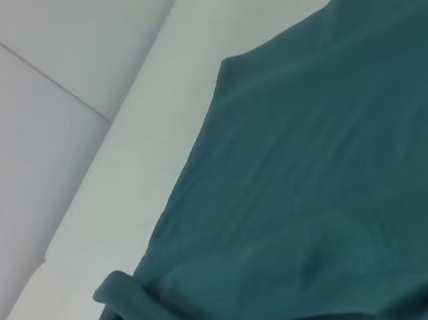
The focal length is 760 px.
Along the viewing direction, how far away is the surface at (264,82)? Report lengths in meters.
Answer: The surface at (264,82) sits about 0.699 m away.
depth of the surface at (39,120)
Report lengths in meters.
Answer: It's about 1.013 m away.
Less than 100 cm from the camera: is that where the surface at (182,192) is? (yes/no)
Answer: Yes.
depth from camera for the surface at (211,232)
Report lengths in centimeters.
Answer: Maybe 60.3 cm.
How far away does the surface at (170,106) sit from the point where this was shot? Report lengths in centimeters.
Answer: Looks like 89.2 cm.
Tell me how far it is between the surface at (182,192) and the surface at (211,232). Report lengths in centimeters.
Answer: 10.5 cm
